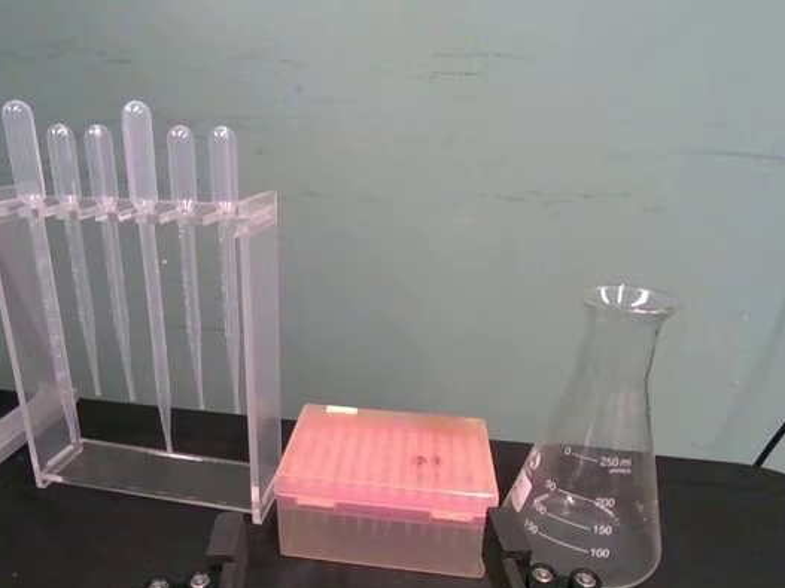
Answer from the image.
I'm about to grab the pink tip box. How wide is it?
Options: 876 millimeters | 223 millimeters | 112 millimeters | 442 millimeters
=> 112 millimeters
how far is the conical flask near [584, 494] from the pink tip box near [392, 490] in real life
Options: 13 millimeters | 49 millimeters | 95 millimeters | 26 millimeters
=> 95 millimeters
